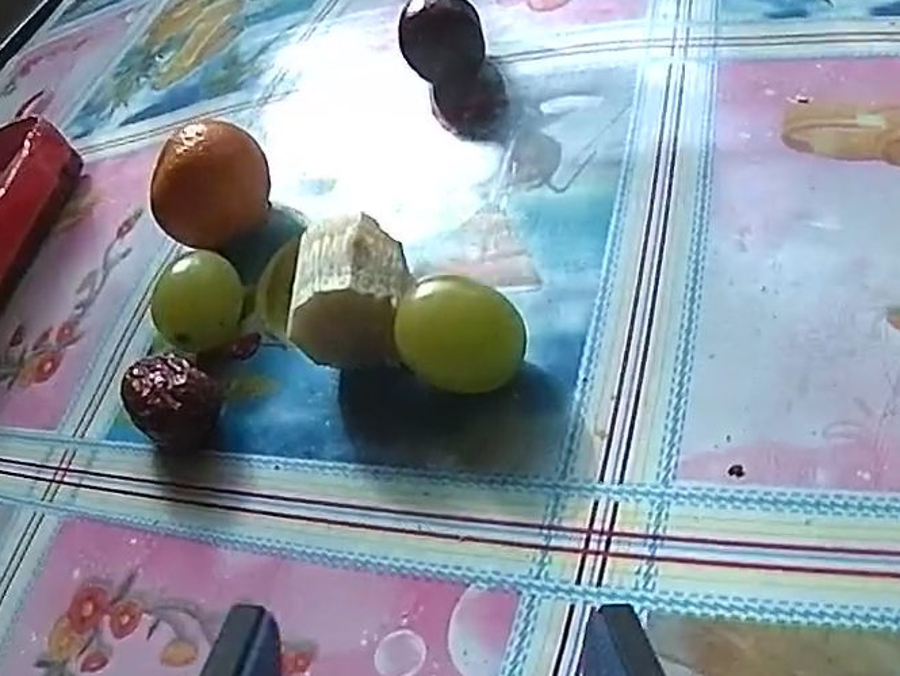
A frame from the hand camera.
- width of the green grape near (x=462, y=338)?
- around 0.026m
